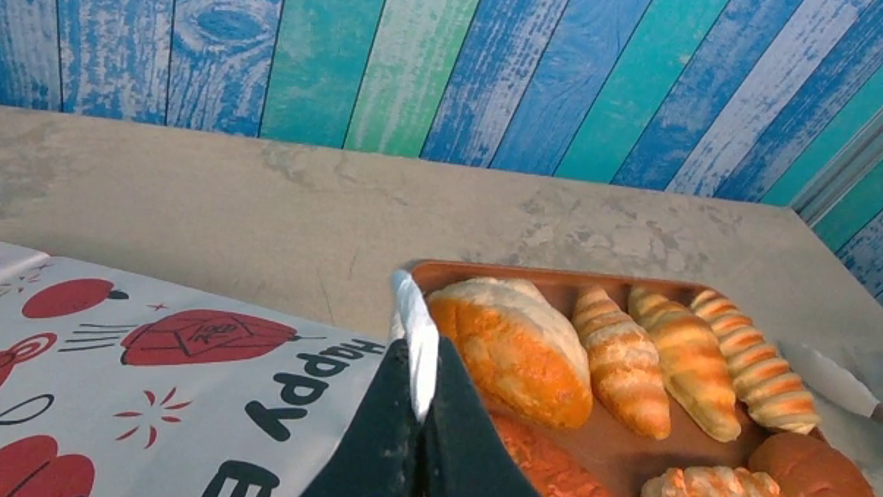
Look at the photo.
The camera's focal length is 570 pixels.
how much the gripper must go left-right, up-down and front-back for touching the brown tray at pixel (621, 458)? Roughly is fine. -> right by 6 in; down by 13 in; forward by 9 in
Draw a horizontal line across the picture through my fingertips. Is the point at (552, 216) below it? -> no
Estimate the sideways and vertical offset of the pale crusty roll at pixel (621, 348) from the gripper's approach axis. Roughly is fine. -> right by 7 in; down by 11 in
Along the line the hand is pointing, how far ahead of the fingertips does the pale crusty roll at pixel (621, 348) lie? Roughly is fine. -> 11 in
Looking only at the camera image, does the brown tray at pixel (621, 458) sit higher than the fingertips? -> no
